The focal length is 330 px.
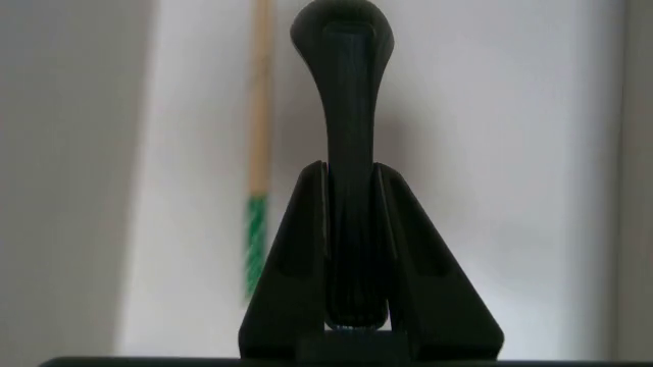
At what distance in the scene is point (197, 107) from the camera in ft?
0.783

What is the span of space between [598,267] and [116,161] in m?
0.332

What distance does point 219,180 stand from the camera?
23.9 cm

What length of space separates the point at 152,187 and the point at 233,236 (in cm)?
7.0

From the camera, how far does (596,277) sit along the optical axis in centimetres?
21.0

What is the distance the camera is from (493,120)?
0.222 meters

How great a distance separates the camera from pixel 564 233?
21.5cm

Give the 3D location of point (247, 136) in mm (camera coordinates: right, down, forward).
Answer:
(-55, -34, 238)

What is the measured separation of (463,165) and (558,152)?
6.1 cm

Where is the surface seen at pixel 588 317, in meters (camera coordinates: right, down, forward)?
(0.169, 0.086, 0.209)

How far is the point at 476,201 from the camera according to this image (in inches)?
8.79

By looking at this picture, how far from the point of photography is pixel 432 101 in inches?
8.82

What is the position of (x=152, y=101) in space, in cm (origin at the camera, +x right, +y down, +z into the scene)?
(-12.5, -6.0, 24.1)

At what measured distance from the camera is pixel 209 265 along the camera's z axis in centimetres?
23.6

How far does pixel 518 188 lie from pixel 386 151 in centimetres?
9.2

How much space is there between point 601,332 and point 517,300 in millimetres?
52

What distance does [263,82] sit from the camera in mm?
236

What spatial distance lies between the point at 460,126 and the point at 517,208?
0.066m
